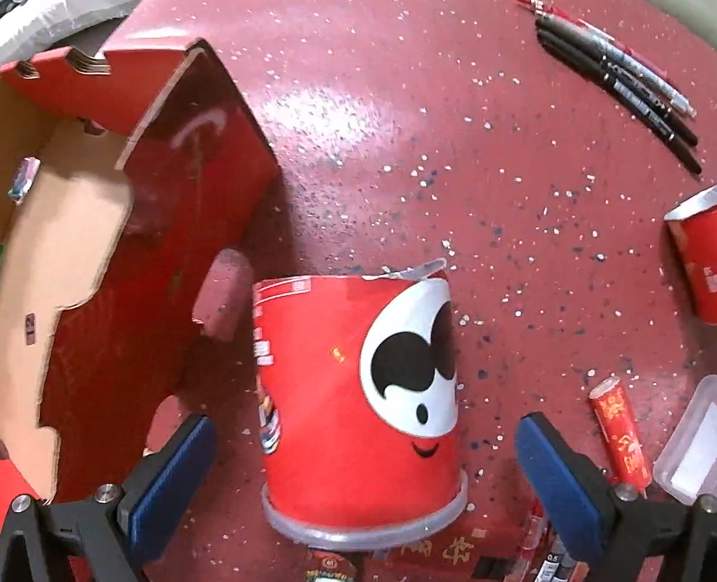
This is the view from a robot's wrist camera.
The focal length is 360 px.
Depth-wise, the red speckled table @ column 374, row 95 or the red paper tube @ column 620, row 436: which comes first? red paper tube
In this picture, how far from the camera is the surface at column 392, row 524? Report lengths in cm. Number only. 9.4
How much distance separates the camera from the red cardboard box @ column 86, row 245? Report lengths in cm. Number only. 20.0
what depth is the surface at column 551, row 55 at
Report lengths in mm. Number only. 189
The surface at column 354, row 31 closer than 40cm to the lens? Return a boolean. true
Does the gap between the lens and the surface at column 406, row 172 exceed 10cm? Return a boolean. true
